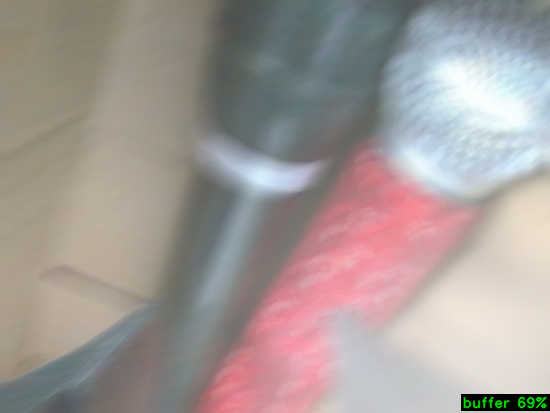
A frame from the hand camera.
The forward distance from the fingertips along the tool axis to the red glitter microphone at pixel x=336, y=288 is 1.1 centimeters.
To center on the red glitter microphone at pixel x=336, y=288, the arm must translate right.
